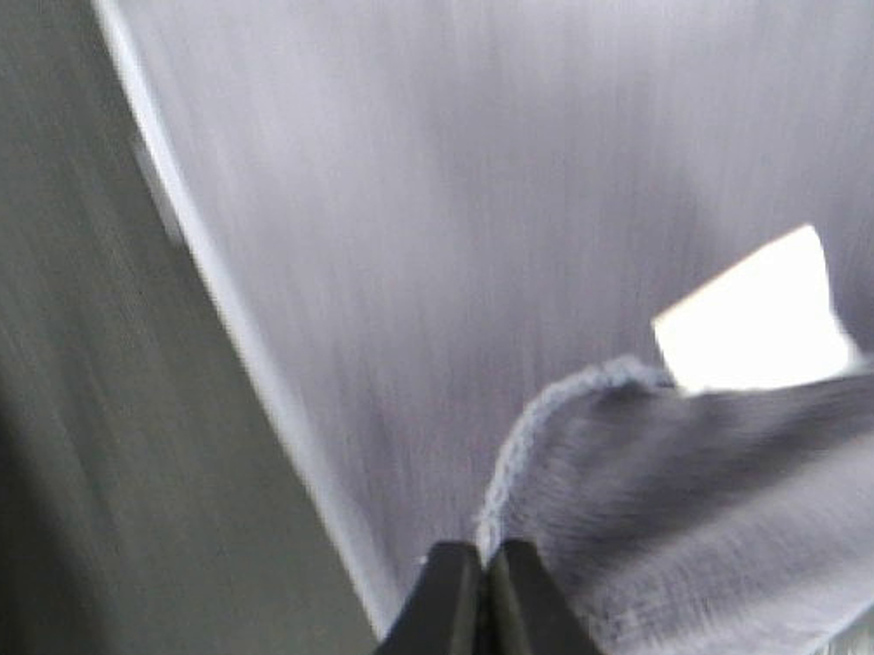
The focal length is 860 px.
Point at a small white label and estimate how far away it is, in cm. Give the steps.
Location: (761, 329)
Edges: (663, 354), (829, 297)
Span in pixels = √((829 − 663)² + (354 − 297)²) = 176 px
Actual span ≈ 5.6 cm
Distance from the camera = focal length × actual span / span in pixels = 860 × 5.6 / 176 = 27.4 cm
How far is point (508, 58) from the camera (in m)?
0.261
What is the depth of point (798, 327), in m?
0.282
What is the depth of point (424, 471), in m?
0.288
